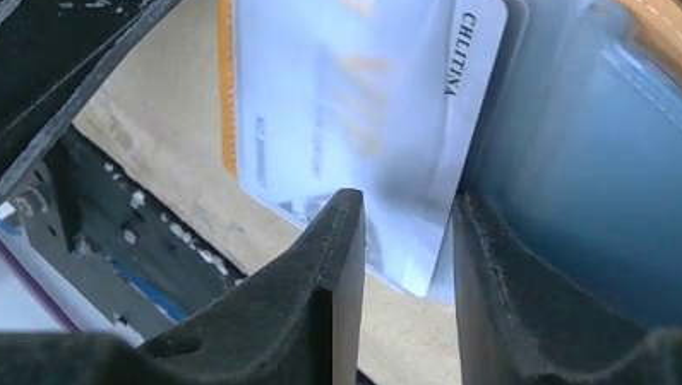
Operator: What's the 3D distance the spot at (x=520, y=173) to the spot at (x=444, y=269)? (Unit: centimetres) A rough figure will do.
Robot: about 4 cm
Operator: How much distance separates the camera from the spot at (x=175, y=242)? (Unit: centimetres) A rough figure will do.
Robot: about 28 cm
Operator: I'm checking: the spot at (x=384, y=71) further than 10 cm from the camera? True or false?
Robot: true
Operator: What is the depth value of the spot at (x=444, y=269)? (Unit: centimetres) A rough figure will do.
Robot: about 16 cm
